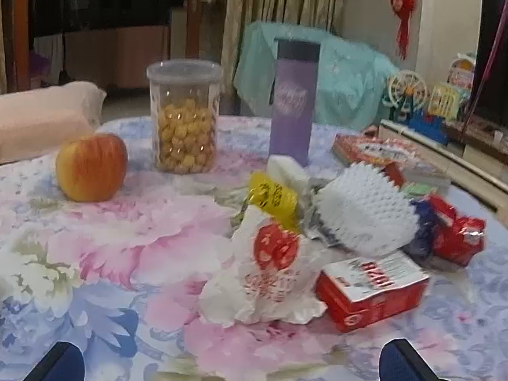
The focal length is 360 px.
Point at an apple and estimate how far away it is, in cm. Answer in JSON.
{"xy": [92, 166], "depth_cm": 37.7}
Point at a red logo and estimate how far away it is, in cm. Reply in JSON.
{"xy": [276, 247], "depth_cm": 23.6}
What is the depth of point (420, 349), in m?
0.230
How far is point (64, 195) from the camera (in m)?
0.408
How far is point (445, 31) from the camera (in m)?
1.593
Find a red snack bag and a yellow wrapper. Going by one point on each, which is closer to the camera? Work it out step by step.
Red snack bag: pixel (455, 228), depth: about 29.4 cm
Yellow wrapper: pixel (273, 199), depth: about 32.4 cm
Compare the depths: 29.4 < 32.4
Closer to the camera: red snack bag
